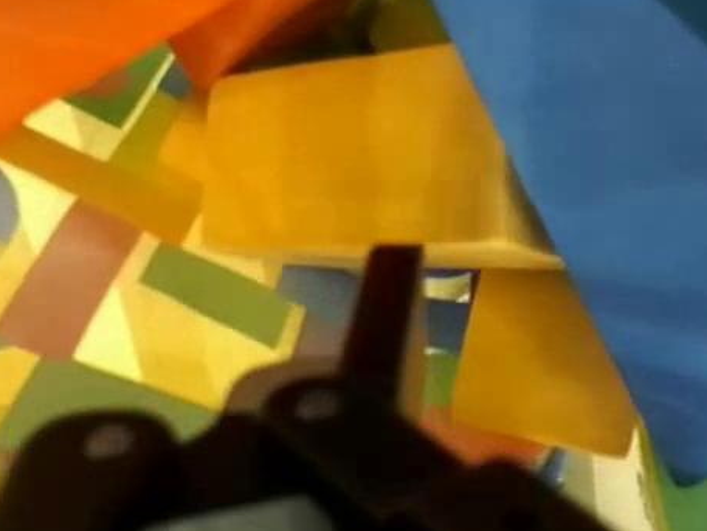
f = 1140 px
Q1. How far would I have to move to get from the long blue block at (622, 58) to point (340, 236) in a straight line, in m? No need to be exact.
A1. 0.07 metres

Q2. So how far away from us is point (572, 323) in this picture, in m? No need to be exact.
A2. Somewhere near 0.22 metres.

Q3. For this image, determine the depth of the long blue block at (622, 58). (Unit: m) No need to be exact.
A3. Somewhere near 0.16 metres.

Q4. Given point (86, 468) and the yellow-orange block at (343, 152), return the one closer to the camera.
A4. The nearer one is point (86, 468).

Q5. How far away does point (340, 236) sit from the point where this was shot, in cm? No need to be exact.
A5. It's roughly 21 centimetres from the lens.

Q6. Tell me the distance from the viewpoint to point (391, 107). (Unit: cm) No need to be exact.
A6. Roughly 20 centimetres from the viewpoint.

